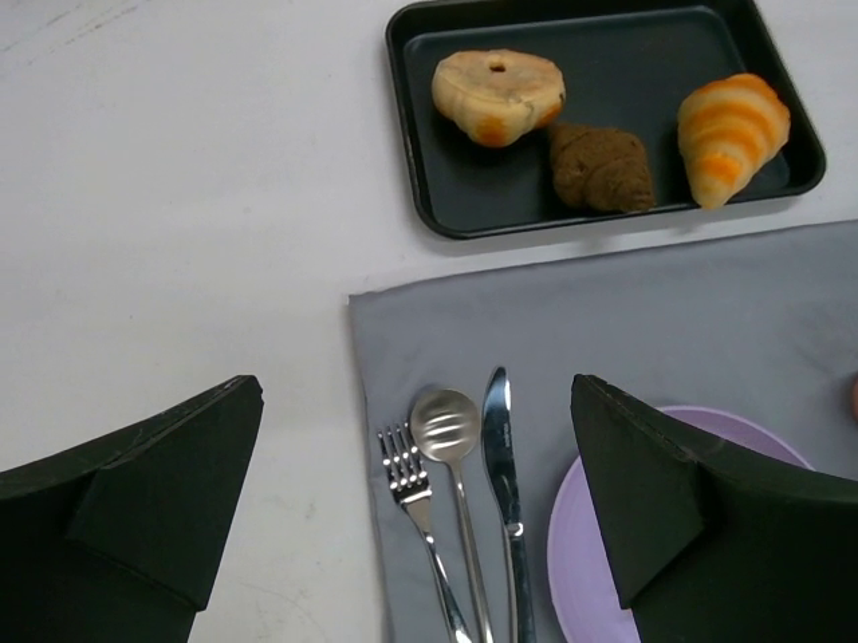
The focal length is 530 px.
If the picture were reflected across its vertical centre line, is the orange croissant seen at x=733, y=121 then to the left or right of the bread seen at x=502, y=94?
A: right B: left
B
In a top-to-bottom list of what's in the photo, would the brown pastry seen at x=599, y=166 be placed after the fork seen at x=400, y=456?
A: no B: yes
A
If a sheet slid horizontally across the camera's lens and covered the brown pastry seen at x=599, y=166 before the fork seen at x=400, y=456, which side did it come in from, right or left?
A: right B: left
A
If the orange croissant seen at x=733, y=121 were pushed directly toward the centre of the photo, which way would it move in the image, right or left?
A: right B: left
B
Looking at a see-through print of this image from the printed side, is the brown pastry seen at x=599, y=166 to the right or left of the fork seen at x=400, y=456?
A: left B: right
B
